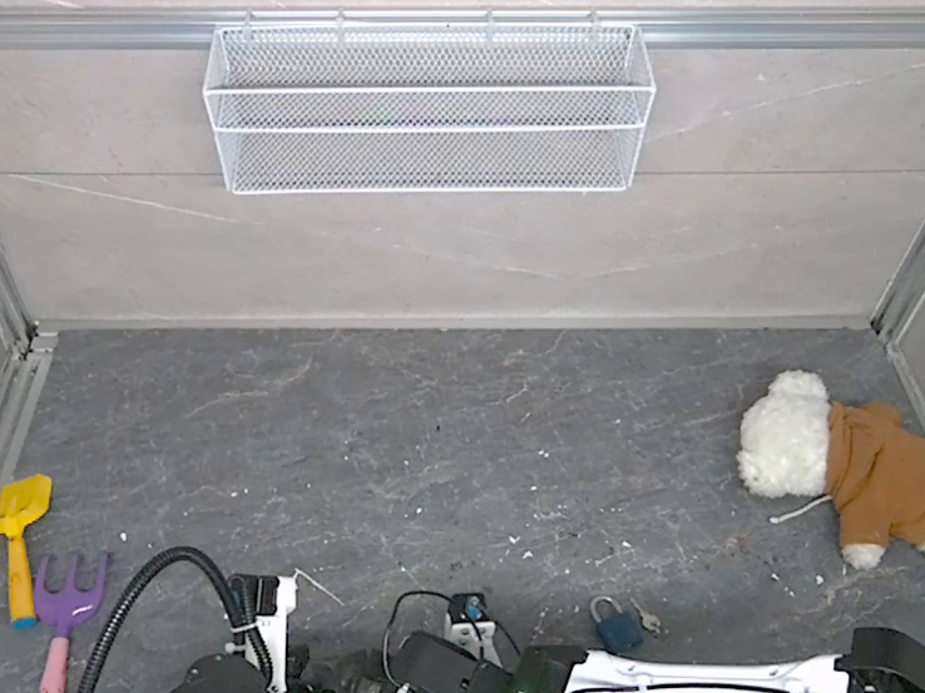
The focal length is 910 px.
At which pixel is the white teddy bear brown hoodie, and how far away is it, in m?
(885, 481), 0.978 m
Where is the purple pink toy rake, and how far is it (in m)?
(75, 604), 0.957 m
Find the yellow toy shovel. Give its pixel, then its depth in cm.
(23, 503), 103.3 cm
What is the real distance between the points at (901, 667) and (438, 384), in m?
0.747
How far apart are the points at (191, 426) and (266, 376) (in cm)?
11.8
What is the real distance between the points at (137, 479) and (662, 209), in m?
0.718
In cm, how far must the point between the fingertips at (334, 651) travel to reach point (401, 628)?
15.6
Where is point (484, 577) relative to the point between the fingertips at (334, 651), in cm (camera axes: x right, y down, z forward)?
14.8, -3.2, 17.9
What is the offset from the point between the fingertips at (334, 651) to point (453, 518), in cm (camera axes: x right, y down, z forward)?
11.6, -9.0, 22.8
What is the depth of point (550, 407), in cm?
114.6
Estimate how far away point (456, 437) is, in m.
1.117
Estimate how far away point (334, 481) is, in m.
1.077
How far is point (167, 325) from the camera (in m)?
1.249
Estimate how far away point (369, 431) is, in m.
1.118
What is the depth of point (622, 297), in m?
1.240
